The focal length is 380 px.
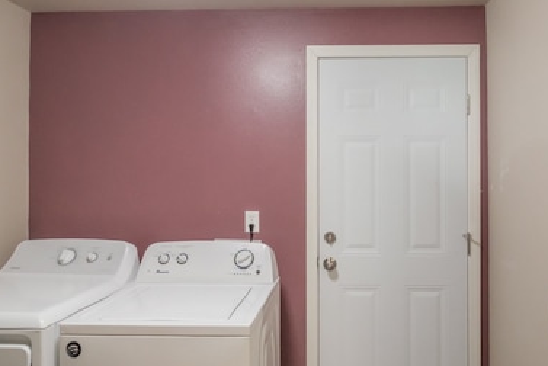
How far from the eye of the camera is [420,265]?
6.48ft

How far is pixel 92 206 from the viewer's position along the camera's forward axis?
7.58 feet

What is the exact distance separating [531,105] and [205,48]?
5.42ft

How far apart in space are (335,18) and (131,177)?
1417 millimetres

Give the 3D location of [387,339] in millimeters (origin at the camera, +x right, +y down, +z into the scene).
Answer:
(621, 838, 2024)

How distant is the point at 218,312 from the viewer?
59.6 inches

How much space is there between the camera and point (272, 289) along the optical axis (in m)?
1.88

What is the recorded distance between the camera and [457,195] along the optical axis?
1.92 m

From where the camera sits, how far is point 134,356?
1.44m

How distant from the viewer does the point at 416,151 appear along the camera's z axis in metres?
1.96

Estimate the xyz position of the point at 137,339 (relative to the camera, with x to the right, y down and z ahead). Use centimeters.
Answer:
(-45, 54, 144)

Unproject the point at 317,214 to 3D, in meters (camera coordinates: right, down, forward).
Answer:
(0.25, 0.17, 2.06)

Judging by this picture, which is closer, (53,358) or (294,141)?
(53,358)

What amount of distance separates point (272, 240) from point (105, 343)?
2.96 ft

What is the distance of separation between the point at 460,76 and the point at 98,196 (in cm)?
208

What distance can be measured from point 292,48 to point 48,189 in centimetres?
156

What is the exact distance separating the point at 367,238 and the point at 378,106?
0.72 metres

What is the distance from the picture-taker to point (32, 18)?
92.2 inches

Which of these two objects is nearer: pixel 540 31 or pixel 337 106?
pixel 540 31

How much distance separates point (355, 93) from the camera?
2008 mm

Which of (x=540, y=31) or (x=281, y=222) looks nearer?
(x=540, y=31)
